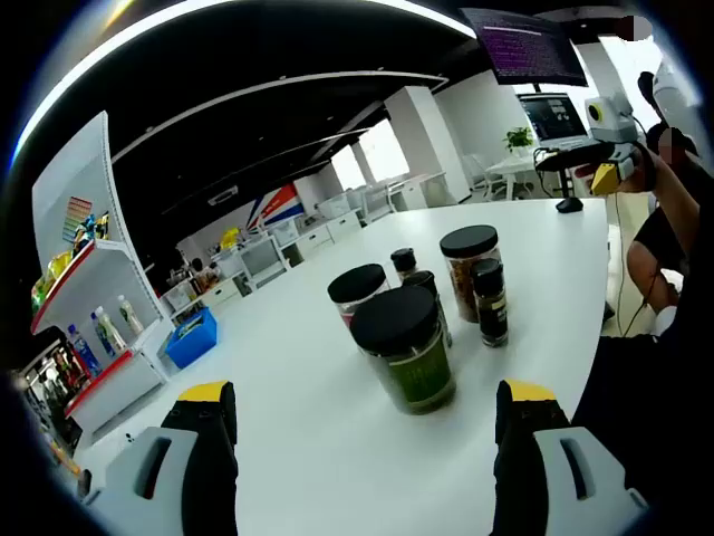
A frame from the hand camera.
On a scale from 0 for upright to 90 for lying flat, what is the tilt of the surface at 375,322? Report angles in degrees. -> 89 deg
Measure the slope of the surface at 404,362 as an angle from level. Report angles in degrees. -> 89 deg
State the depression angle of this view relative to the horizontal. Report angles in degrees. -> 18 deg
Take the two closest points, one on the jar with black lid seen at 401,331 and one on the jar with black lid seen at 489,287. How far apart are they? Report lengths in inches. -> 2.1 inches
